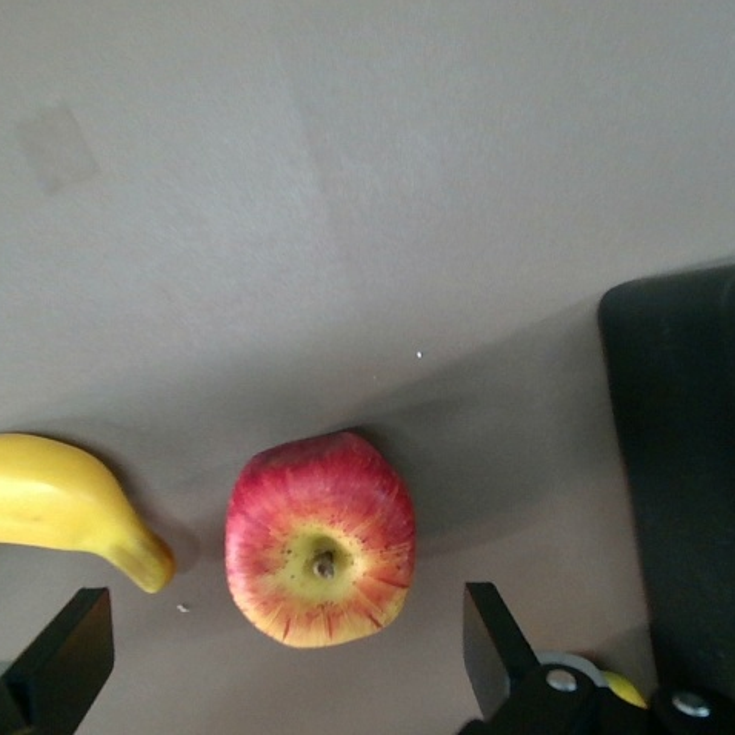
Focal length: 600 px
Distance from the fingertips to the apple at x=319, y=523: 2.6 cm.
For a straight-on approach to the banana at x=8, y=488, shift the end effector 10.2 cm to the left and 1.8 cm up.
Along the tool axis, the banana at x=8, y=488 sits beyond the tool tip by 4.5 cm.
